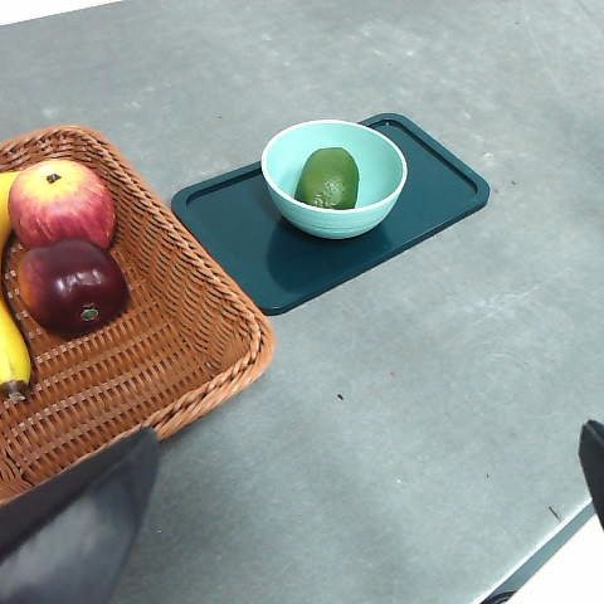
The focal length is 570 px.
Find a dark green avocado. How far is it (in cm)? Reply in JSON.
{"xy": [327, 176], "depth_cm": 47.4}
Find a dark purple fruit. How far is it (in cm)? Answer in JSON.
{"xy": [74, 285], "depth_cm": 36.8}
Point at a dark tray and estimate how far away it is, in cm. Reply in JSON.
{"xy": [444, 189], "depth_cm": 54.5}
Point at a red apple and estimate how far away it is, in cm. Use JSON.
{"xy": [62, 203], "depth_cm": 39.5}
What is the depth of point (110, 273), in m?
0.383
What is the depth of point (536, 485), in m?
0.373
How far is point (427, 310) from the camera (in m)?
0.456
